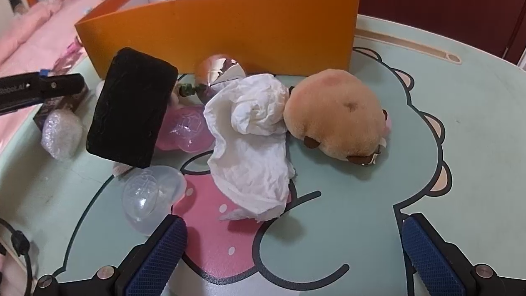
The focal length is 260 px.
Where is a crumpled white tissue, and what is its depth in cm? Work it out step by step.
Position in the image: (249, 147)
Edges: (213, 151), (286, 145)
Span in pixels = sqrt((286 - 213)^2 + (151 - 145)^2) = 73 px
Real span: about 3.7 cm
Depth = focal length * real span / span in pixels = 260 * 3.7 / 73 = 13.2 cm
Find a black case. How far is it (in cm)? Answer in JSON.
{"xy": [133, 110], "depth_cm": 10.9}
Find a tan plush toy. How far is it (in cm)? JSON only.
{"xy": [337, 118], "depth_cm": 11.6}
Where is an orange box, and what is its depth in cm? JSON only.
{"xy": [228, 35], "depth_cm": 16.0}
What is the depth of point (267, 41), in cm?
16.2
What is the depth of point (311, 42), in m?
0.160
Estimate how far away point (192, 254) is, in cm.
10.6
